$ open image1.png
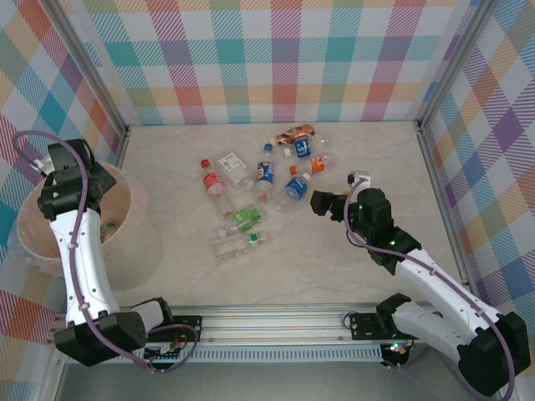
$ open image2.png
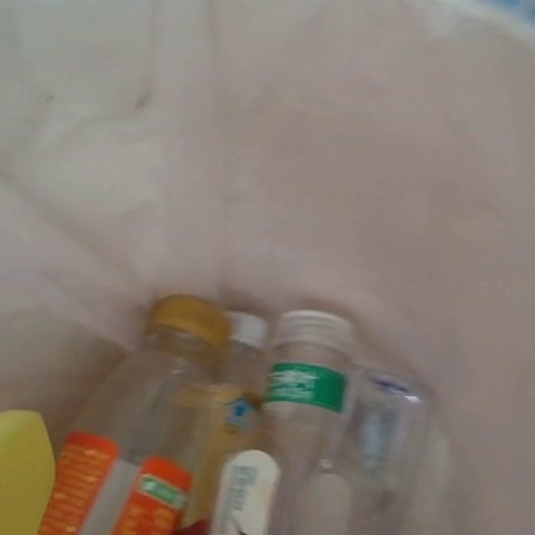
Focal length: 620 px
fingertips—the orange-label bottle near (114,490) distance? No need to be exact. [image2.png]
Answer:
~21 centimeters.
